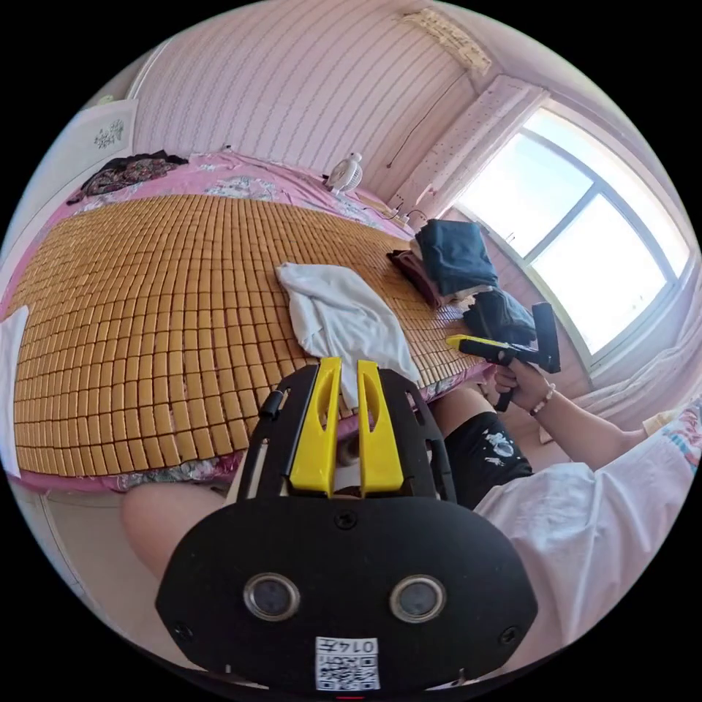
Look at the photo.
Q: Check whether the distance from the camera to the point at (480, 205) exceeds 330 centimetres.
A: no
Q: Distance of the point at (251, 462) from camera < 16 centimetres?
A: yes
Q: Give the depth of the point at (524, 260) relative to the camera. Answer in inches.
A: 48.1
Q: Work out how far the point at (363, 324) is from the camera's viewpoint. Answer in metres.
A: 0.424
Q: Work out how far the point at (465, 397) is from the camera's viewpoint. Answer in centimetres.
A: 42.9
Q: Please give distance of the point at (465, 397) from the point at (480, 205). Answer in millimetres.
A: 2011
